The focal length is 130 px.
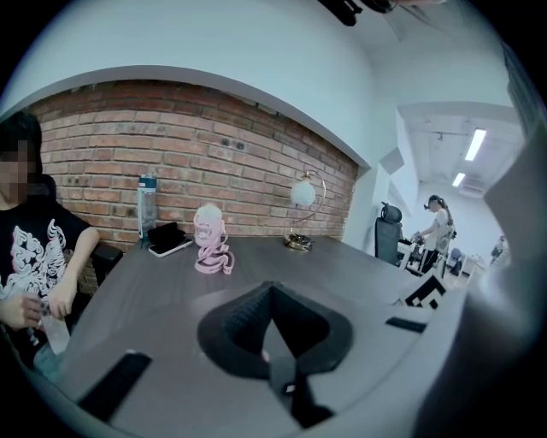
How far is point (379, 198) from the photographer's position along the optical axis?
100.2 centimetres

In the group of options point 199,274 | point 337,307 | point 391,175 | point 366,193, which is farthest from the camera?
point 391,175

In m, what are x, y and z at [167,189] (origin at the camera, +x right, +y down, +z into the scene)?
(-0.445, -0.123, 0.445)

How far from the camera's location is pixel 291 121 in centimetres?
63.1

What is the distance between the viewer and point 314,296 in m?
0.312

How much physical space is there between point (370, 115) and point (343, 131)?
1.854 ft

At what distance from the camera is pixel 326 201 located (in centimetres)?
92.3

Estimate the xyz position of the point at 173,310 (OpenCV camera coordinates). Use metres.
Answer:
(-0.193, 0.180, 0.182)

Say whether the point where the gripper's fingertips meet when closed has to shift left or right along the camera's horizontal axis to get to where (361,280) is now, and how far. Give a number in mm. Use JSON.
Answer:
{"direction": "right", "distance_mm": 336}

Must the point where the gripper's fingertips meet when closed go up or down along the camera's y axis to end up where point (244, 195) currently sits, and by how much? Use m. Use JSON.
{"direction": "up", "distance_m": 0.168}

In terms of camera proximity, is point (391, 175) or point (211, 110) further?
point (391, 175)

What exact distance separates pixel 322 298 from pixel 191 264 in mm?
391

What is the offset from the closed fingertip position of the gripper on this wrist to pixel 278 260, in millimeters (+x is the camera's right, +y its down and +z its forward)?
(11, 108, 376)

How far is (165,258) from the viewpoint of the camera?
325 mm

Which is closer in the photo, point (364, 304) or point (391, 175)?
point (364, 304)

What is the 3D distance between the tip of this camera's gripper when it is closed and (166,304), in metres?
0.269

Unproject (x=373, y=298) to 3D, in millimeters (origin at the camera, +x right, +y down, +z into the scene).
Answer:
(320, 252, 309)

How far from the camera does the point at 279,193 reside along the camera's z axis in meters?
0.711

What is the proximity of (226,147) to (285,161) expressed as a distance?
31.7 cm

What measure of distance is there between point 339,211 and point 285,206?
0.580m

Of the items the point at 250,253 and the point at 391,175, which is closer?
the point at 250,253

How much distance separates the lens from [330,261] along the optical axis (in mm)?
554

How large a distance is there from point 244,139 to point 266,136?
0.385ft

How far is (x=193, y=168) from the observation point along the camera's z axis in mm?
479

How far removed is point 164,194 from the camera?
1.458 feet

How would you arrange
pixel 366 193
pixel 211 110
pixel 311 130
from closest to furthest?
1. pixel 211 110
2. pixel 311 130
3. pixel 366 193

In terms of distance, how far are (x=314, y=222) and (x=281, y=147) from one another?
1.812 ft
